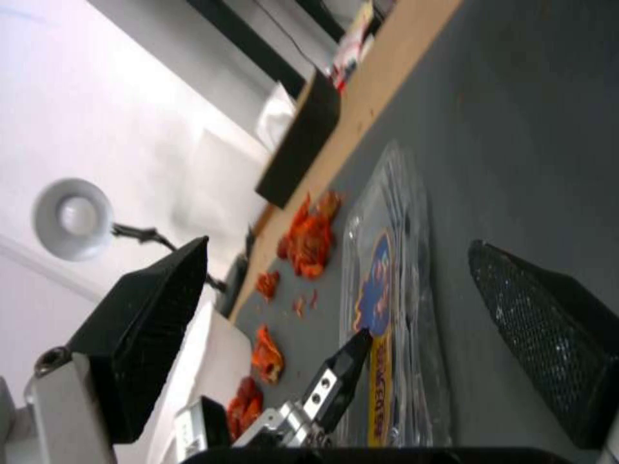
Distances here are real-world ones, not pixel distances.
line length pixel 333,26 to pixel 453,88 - 1.05 m
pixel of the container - 394,270
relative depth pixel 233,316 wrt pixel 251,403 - 0.35 m
